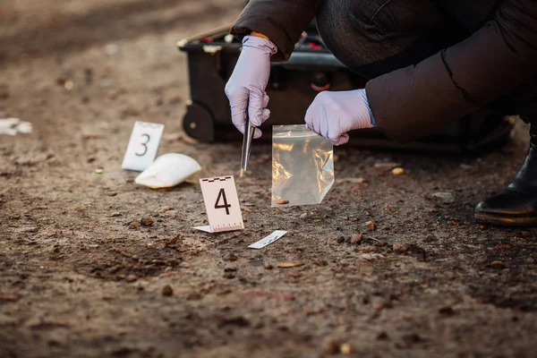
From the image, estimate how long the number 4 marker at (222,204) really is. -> 0.09 meters.
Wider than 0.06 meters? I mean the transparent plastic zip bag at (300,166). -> Yes.
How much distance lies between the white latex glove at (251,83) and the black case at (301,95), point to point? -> Best guess: 0.34 meters.
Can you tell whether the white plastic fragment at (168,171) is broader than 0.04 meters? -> Yes.
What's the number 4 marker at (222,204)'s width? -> Probably around 0.05 meters.
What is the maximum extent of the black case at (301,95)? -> It measures roughly 0.65 meters.
